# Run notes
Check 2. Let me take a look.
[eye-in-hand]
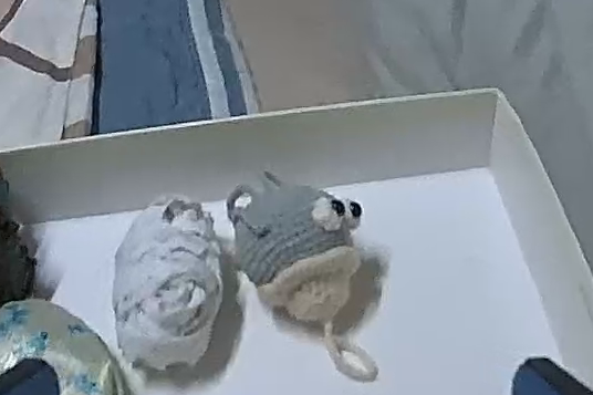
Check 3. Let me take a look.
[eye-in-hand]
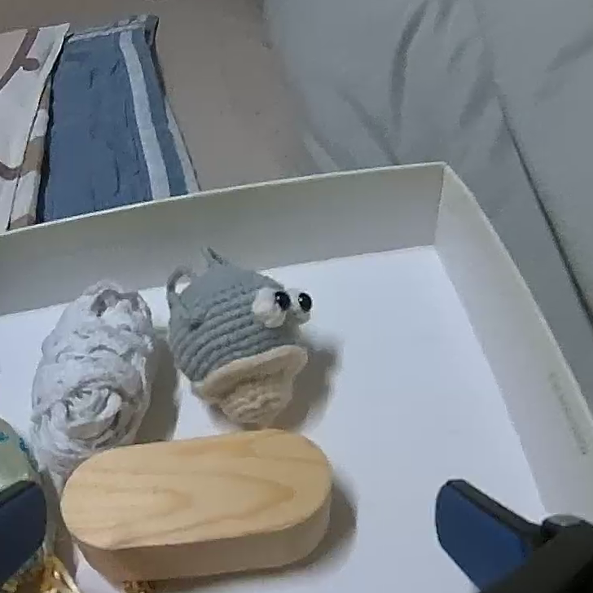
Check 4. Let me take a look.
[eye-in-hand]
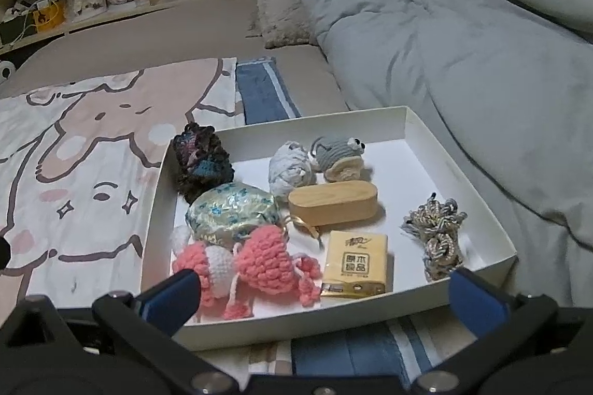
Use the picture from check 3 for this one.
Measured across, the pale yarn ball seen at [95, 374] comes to 5 cm.
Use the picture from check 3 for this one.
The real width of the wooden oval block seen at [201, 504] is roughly 5 cm.
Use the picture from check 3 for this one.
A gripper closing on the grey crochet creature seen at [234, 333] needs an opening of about 5 cm.
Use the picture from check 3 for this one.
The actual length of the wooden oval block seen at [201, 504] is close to 9 cm.
